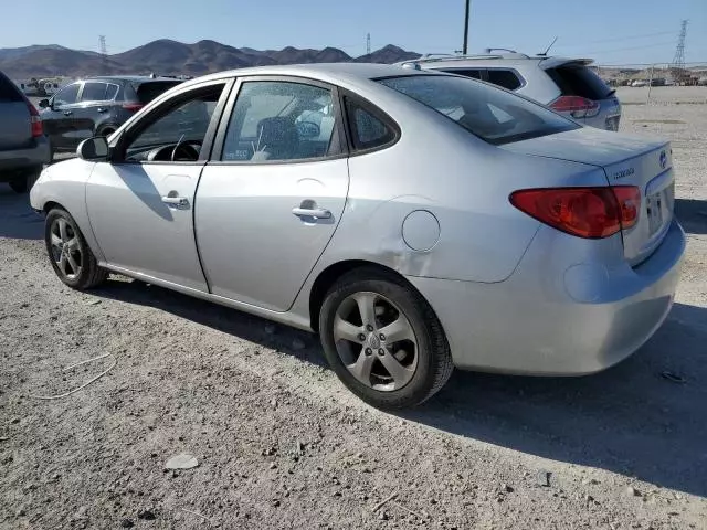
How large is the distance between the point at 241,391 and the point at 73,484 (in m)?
0.96

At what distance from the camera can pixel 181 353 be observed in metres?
3.85

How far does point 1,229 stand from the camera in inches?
293

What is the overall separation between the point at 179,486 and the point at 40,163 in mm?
7972

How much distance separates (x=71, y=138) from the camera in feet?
41.2

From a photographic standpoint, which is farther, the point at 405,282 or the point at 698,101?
the point at 698,101

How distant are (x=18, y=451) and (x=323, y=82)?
90.9 inches

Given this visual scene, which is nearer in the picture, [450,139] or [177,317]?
[450,139]

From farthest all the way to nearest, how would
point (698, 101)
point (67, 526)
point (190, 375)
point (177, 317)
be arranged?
point (698, 101)
point (177, 317)
point (190, 375)
point (67, 526)

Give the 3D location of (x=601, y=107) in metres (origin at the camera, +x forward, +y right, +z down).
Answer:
(7.13, 2.80, -1.78)

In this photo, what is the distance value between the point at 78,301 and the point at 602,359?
379 cm

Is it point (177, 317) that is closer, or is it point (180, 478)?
point (180, 478)

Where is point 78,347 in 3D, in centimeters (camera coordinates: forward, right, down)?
(398, -173, 52)

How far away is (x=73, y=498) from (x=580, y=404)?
92.9 inches

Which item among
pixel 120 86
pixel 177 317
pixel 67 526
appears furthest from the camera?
pixel 120 86

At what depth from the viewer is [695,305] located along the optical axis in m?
4.38

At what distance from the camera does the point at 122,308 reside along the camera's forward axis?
15.2ft

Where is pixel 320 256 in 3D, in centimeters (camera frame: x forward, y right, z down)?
(309, -16, -4)

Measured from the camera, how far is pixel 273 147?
3455 millimetres

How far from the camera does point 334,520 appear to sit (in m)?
2.40

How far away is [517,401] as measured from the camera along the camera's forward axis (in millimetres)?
3223

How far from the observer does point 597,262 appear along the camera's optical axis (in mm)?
2520

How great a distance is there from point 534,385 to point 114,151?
308 cm
